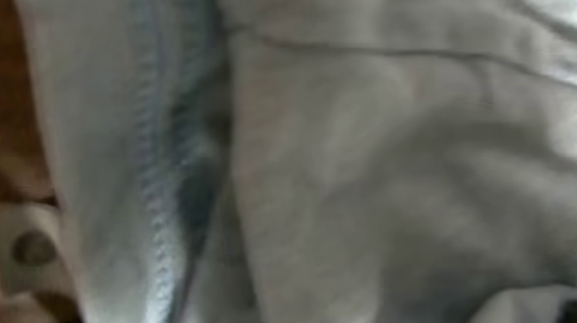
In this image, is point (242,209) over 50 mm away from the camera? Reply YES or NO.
YES

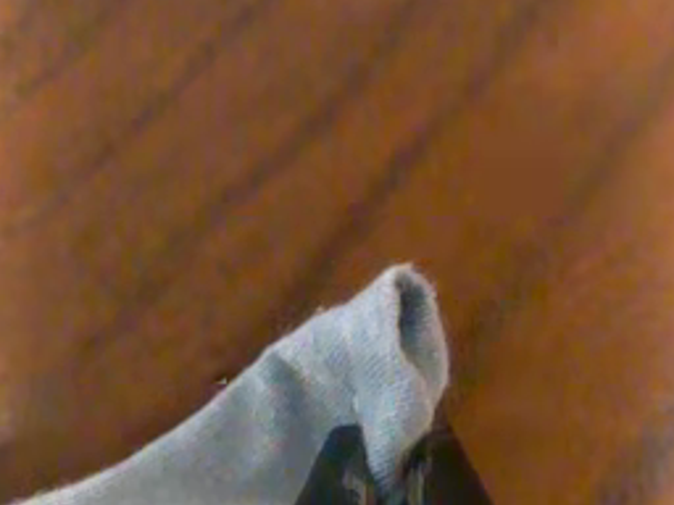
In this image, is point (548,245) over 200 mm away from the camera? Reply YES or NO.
NO

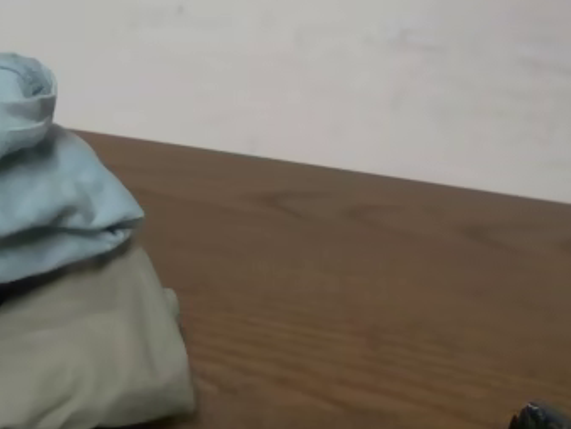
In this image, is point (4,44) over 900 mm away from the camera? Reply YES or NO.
NO

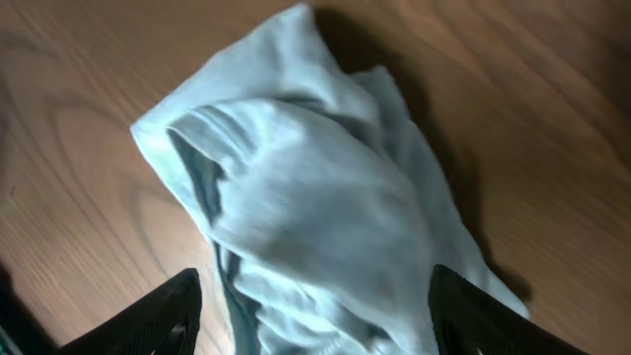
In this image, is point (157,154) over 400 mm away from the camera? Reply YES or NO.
NO

